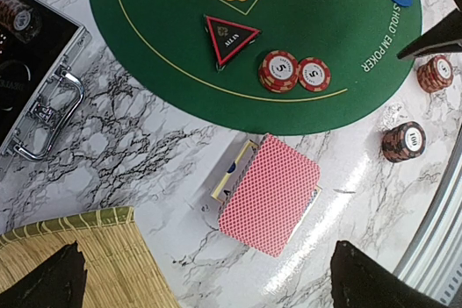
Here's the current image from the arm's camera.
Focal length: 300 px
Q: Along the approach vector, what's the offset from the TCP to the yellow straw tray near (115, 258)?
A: About 10.8 cm.
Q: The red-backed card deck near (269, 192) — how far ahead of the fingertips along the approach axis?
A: About 13.7 cm.
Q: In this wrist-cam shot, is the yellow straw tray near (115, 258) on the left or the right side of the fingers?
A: Left.
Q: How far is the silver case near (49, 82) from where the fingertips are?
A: About 26.6 cm.
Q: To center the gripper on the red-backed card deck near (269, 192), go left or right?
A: Right.
